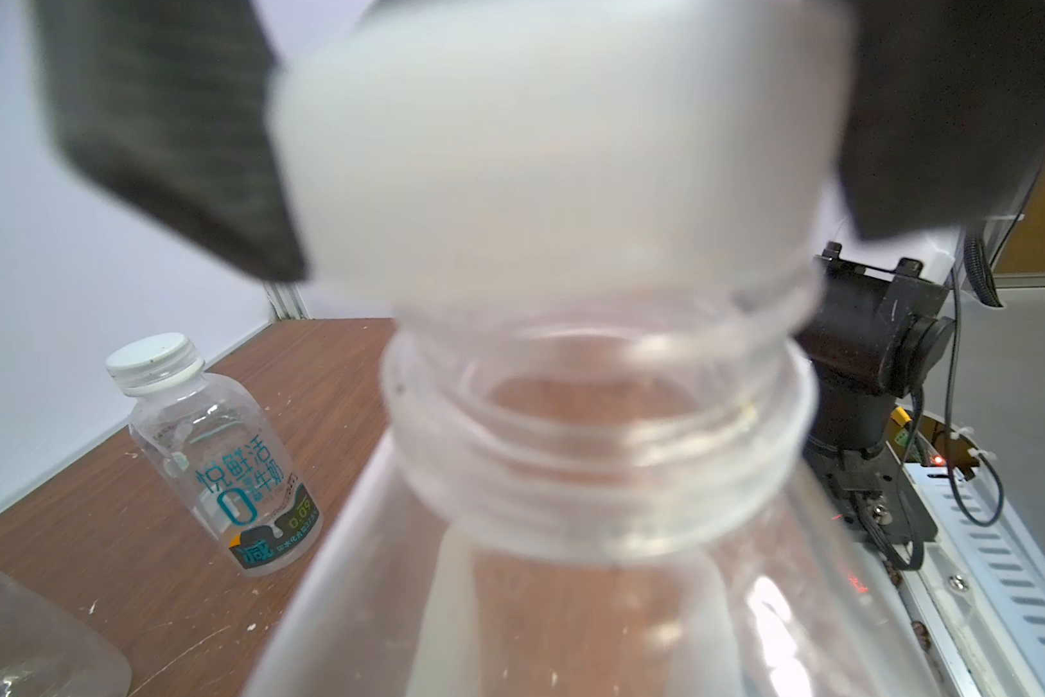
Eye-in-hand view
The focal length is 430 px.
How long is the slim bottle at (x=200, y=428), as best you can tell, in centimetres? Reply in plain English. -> Measured end to end, the slim bottle at (x=200, y=428) is approximately 16.5 centimetres.
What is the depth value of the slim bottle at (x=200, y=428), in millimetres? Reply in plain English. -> The slim bottle at (x=200, y=428) sits 254 millimetres from the camera.
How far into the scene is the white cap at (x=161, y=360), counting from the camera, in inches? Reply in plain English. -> Along the camera's viewing axis, the white cap at (x=161, y=360) is 9.2 inches out.
